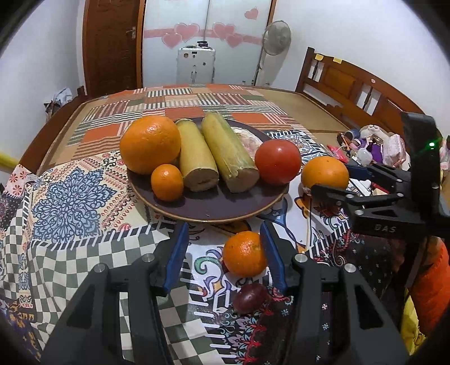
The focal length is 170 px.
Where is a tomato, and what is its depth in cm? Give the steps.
Location: (278, 161)
Endpoints: (269, 139), (287, 183)
Size in pixels = sqrt((287 - 269)^2 + (183 - 139)^2) = 48 px
True size: about 4.7 cm
Distance = focal length * true size / size in pixels = 170 * 4.7 / 48 = 16.6 cm
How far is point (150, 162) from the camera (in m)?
0.15
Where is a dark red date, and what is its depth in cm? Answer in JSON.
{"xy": [249, 297], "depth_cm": 10.1}
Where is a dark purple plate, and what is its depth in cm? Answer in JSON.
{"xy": [207, 209], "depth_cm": 15.7}
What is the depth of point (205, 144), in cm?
18.8
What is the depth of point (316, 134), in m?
0.81
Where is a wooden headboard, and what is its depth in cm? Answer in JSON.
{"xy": [351, 81], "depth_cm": 89.9}
